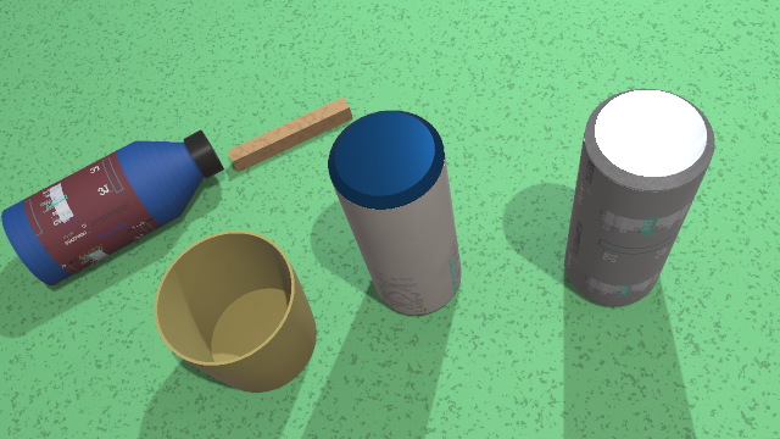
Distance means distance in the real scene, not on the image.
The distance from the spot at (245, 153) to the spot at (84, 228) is 113 mm.
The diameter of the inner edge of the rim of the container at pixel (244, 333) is 72 mm.
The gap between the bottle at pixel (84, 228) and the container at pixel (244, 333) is 62 mm.
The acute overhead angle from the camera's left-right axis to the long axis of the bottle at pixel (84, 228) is 29°.
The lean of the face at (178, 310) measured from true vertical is 3°.
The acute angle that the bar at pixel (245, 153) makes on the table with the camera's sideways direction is 25°.
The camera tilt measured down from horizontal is 60°.
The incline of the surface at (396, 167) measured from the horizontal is 0°.
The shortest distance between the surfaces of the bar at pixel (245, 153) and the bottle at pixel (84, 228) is 7 mm.
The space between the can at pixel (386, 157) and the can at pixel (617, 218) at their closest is 60 mm.
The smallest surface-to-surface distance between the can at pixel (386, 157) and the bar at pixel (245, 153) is 105 mm.
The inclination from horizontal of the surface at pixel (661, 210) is 90°.
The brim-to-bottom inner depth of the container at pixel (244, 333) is 65 mm.
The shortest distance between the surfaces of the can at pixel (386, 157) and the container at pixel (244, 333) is 36 mm.
